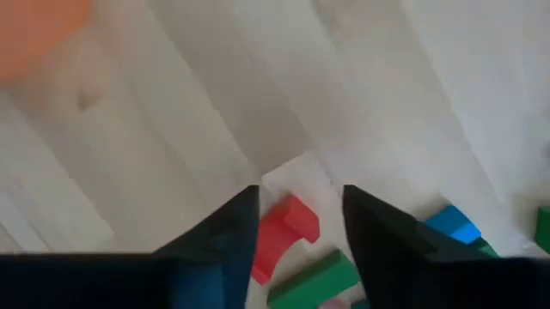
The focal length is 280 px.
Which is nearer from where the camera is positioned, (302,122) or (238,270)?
(238,270)

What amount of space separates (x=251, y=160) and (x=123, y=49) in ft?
0.421

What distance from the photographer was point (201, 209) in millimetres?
237

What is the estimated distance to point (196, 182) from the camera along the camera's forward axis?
9.09 inches

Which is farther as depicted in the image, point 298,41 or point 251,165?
point 251,165

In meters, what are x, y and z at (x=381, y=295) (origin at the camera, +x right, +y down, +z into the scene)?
(0.032, 0.043, 0.084)

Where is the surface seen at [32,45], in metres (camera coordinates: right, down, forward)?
(-0.190, -0.084, 0.217)

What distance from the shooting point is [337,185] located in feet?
0.708

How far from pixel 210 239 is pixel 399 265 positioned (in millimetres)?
47

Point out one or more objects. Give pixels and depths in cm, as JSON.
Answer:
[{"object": "red arch block", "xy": [285, 232], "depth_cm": 21.6}]

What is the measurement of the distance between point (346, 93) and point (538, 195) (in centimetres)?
15.6

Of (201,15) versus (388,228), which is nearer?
(388,228)

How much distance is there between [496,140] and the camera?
0.192 metres

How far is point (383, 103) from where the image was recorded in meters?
0.196

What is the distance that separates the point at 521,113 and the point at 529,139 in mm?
20

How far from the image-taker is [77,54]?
8.46 inches

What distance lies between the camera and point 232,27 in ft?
0.641

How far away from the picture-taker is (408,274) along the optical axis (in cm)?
6.6
